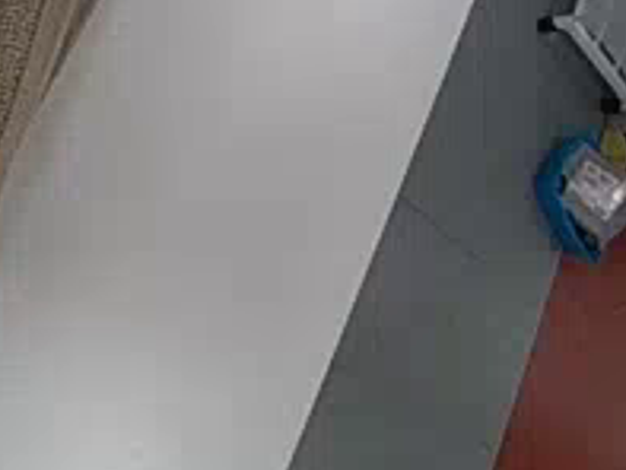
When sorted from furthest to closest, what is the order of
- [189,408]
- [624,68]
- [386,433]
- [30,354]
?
[624,68] > [386,433] > [189,408] > [30,354]

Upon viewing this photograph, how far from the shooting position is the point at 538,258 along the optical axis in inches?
77.82

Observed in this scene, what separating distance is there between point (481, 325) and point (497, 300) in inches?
3.37

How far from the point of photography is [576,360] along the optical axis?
215.7 cm

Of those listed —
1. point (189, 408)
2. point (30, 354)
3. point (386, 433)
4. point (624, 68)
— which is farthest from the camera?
point (624, 68)

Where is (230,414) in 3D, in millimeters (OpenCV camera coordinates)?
(-38, 80, 308)

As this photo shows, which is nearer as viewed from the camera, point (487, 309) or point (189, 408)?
point (189, 408)

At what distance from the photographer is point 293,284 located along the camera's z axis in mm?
328

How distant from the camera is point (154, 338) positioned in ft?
0.917

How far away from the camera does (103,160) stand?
26.0cm

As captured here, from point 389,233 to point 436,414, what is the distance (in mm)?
475

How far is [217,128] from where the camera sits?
29.4 centimetres

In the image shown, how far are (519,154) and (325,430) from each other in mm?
903

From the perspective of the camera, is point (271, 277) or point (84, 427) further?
point (271, 277)

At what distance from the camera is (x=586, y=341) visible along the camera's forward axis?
2188 millimetres

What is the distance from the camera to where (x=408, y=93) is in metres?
0.371

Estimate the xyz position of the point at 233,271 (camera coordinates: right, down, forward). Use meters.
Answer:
(-0.036, 0.016, 0.304)

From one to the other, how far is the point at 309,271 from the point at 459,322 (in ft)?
4.857

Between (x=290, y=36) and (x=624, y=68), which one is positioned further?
(x=624, y=68)

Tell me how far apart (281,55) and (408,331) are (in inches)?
54.03

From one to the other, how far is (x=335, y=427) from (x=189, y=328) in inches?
49.68

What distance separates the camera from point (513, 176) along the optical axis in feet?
6.161

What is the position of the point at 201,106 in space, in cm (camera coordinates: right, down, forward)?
(-4.8, -5.5, 28.9)
